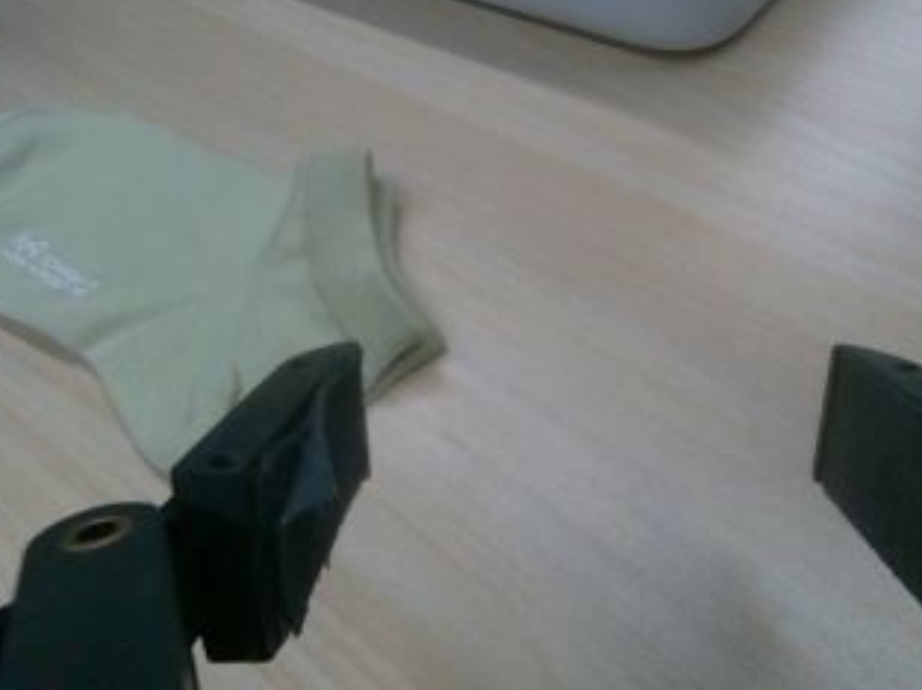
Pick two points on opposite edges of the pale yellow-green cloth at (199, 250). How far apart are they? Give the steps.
Actual size ≈ 12.1 cm
Edges: (7, 314), (390, 187)
Size in pixels = sqrt((390 - 7)^2 + (314 - 187)^2) = 404 px
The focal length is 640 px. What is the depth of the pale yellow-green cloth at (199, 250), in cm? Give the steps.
Depth = focal length * actual size / size in pixels = 640 * 12.1 / 404 = 19.2 cm
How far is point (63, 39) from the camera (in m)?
0.283
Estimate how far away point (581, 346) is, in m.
0.165
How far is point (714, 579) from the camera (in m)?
0.130
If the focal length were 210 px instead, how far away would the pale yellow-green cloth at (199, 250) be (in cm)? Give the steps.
Depth = focal length * actual size / size in pixels = 210 * 12.1 / 404 = 6.3 cm
